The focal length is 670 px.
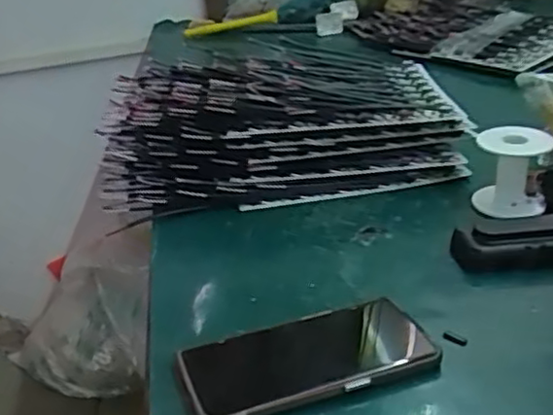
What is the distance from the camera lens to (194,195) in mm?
655

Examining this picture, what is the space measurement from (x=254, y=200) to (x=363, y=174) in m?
0.11

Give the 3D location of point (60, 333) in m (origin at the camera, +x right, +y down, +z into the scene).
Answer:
(-0.451, 0.264, 1.388)

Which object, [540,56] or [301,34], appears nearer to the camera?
[540,56]

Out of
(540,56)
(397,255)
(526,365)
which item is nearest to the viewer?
(526,365)

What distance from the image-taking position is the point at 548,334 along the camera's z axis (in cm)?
46.5

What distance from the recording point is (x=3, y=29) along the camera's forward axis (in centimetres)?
134.7

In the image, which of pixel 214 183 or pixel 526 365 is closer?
pixel 526 365

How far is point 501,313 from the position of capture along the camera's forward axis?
0.49m

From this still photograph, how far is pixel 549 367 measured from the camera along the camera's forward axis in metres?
0.44

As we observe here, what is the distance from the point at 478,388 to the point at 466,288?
0.342ft

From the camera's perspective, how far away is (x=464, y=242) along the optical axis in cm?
54.1

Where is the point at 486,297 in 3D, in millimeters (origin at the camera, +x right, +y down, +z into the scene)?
(157, 68, 507)

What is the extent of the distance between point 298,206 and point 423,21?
1.828 feet

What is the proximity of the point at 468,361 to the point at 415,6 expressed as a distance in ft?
2.78

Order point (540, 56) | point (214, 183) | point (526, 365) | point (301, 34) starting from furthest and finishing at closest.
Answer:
point (301, 34) → point (540, 56) → point (214, 183) → point (526, 365)

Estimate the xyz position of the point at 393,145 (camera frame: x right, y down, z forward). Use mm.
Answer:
(115, -62, 669)

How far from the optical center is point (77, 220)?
61.39 inches

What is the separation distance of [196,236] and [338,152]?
0.16 meters

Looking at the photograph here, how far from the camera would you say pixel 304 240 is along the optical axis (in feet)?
1.97

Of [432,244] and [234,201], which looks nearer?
[432,244]

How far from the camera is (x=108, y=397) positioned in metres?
1.39

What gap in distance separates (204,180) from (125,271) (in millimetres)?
711
